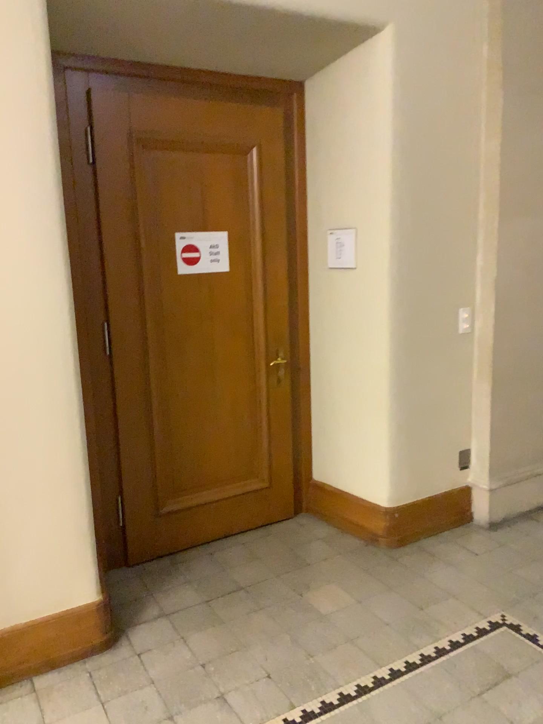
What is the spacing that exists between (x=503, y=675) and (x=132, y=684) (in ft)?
4.66

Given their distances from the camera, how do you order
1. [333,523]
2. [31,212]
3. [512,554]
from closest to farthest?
[31,212] < [512,554] < [333,523]

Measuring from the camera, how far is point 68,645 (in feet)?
7.98

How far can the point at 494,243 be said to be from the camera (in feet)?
10.8

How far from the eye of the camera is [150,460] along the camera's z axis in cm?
317

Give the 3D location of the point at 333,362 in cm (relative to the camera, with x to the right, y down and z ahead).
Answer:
(37, 5, 348)

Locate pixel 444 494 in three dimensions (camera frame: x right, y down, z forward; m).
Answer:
(1.01, 0.82, 3.49)

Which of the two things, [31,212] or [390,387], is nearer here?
[31,212]

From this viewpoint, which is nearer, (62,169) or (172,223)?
(62,169)

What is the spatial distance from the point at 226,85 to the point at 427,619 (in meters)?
2.76

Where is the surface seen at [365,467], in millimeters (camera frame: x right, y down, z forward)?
(532, 634, 3373)

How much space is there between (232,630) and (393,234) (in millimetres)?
2046

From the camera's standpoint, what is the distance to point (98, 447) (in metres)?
3.06

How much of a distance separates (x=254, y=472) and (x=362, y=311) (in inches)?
44.8

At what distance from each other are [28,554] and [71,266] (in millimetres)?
1142

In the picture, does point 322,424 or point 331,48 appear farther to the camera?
point 322,424

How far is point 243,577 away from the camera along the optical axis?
3.04m

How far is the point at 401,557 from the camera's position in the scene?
10.5 feet

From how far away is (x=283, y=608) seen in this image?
2.77 m

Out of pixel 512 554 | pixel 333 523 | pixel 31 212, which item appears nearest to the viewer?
pixel 31 212

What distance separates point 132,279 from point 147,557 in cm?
148

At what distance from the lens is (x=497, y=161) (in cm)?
323

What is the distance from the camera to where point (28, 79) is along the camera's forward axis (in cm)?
217
